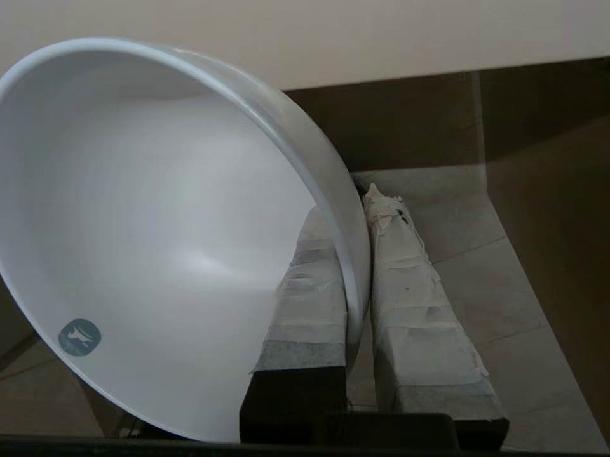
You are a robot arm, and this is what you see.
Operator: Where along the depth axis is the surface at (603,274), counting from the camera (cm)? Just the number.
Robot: 35
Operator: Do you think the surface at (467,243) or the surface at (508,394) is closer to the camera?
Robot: surface at (467,243)
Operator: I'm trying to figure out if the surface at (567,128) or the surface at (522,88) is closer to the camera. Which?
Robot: surface at (567,128)
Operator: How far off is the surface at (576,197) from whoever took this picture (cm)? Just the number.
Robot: 40
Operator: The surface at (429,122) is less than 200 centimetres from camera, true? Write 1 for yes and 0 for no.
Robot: 1
